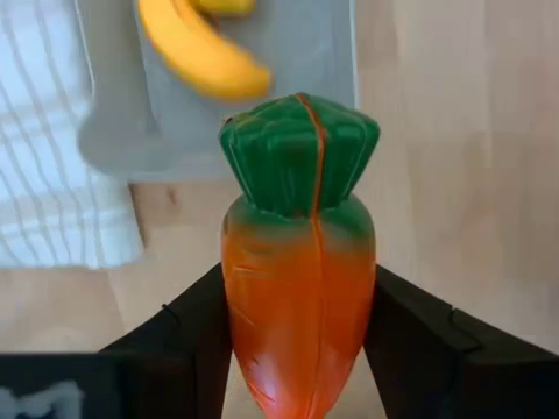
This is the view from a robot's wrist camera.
What's the z-distance of point <299, 373> from the camera?
A. 14 centimetres B. 2 centimetres C. 4 centimetres D. 8 centimetres
=> D
What's the z-distance of point <227, 178> from the camera?
A. 15 centimetres B. 25 centimetres
=> B
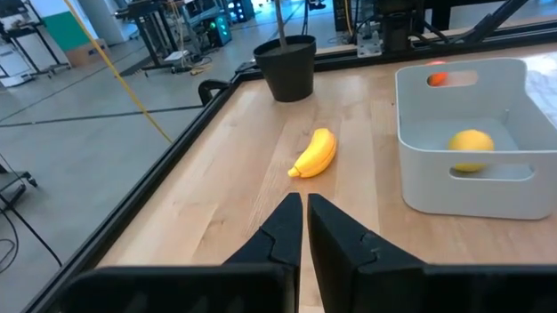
What's the z-distance of point <126, 137> from the camera?
A. 254 centimetres B. 408 centimetres
=> A
What's the z-distance of point <121, 132> from the camera?
A. 264 centimetres B. 141 centimetres
=> A
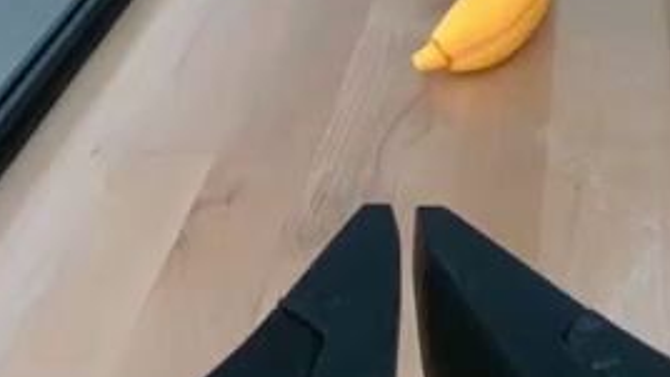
What's the z-distance of point <533, 31> from the camera?
A. 35 centimetres B. 77 centimetres C. 373 centimetres D. 170 centimetres
=> A
What's the z-distance of point <16, 208> from the camera?
A. 37 centimetres B. 18 centimetres
=> A
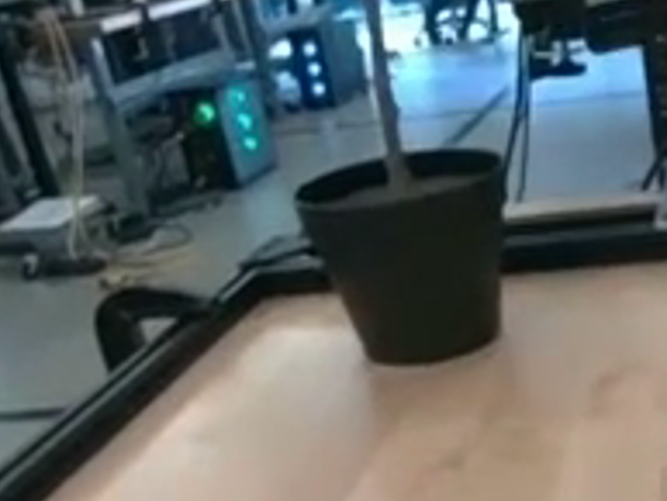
What's the z-distance of point <533, 295> from the camera?
A. 137 centimetres B. 71 centimetres
=> B
What's the z-distance of point <164, 226> from the camera?
A. 435 centimetres B. 808 centimetres
=> A
